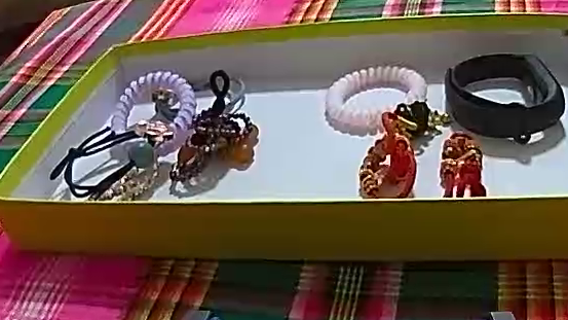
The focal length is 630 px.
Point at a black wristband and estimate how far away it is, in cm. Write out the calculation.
Position in the image: (489, 117)
Endpoints: (447, 98), (564, 98)
Size in pixels = 564 - 447 = 117 px
Real size: about 5.6 cm
Distance = focal length * real size / size in pixels = 630 * 5.6 / 117 = 30.2 cm
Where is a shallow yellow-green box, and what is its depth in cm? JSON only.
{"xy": [563, 197], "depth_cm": 21.0}
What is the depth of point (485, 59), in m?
0.328
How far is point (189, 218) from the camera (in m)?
0.242
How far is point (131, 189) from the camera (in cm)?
29.5
